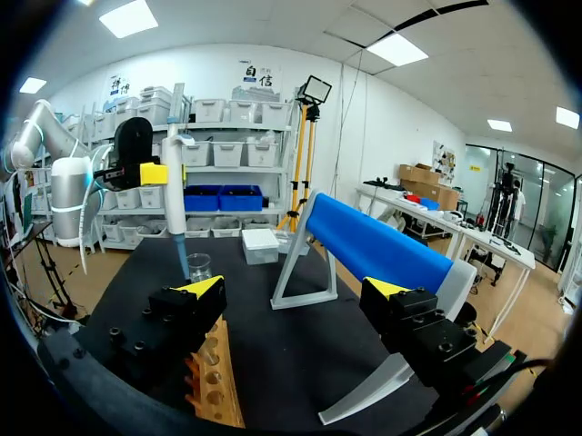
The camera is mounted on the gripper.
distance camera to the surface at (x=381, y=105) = 2.54m
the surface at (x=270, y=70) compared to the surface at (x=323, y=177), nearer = the surface at (x=270, y=70)
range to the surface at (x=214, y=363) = 0.17m
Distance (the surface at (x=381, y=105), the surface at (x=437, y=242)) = 2.52m
